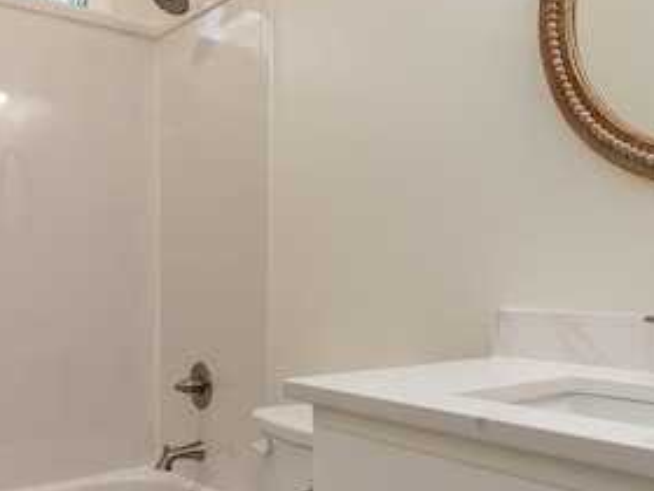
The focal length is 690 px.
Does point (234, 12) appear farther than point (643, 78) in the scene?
Yes

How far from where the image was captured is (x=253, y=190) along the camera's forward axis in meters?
2.18

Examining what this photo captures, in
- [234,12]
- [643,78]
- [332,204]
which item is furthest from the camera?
[234,12]

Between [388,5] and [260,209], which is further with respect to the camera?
[260,209]

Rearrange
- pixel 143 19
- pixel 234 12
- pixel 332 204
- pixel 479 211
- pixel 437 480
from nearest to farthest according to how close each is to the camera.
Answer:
pixel 437 480 < pixel 479 211 < pixel 332 204 < pixel 234 12 < pixel 143 19

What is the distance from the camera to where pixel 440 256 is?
1579 millimetres

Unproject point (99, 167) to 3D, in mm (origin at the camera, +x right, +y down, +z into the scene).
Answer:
(-847, -285, 2580)

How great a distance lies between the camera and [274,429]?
5.25 ft

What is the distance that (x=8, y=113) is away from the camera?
2.39m

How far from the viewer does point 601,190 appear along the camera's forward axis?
129 cm

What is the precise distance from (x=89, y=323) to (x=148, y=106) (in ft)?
2.84

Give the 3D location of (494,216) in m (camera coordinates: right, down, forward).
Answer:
(0.36, -0.06, 1.47)

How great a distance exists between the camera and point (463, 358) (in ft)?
4.96

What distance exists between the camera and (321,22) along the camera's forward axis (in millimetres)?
1941

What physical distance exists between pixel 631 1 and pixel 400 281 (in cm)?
77

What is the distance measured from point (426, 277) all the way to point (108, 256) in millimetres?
1437

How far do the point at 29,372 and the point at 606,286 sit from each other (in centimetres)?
195

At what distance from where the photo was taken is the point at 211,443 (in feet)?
7.63

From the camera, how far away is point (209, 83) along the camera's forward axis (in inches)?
94.9

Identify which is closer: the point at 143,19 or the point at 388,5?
the point at 388,5

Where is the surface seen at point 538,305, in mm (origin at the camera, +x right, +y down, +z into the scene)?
(423, 121, 1362)

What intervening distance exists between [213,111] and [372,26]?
789 millimetres

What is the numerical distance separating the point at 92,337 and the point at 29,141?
73 centimetres
